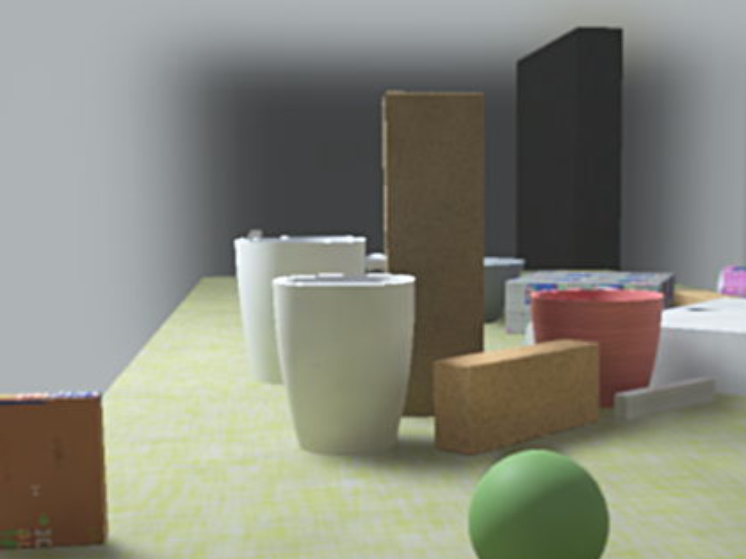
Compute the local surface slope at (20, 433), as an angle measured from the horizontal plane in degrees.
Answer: 90°
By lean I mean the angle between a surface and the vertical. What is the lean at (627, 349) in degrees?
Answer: 8°
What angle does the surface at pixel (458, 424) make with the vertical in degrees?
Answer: 0°
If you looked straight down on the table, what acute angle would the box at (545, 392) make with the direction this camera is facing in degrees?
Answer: 47°
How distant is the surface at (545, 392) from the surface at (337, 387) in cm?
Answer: 10.9 cm
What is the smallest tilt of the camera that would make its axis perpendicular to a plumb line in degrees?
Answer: 4°
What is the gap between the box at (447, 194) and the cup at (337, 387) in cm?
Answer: 2.9 cm
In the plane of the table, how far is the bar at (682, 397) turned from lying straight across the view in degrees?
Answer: 37°
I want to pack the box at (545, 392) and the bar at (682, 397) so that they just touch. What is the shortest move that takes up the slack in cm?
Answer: 1.3 cm
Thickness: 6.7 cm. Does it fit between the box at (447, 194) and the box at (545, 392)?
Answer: No
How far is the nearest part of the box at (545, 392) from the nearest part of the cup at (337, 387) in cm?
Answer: 1.3 cm
